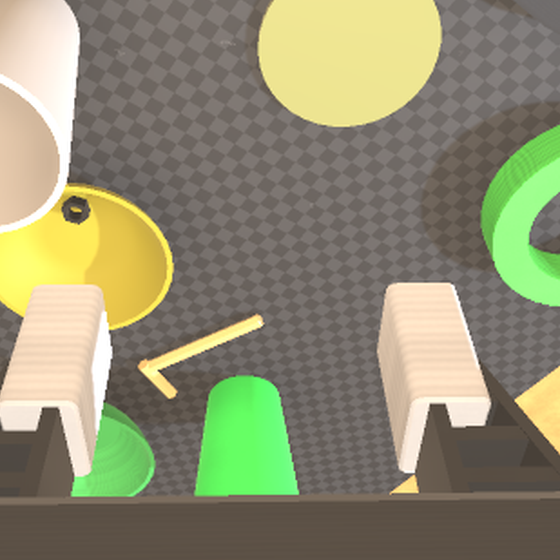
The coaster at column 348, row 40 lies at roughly 357 millimetres from the camera.
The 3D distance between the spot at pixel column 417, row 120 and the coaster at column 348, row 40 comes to 60 millimetres.
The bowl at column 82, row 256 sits 435 millimetres from the camera.
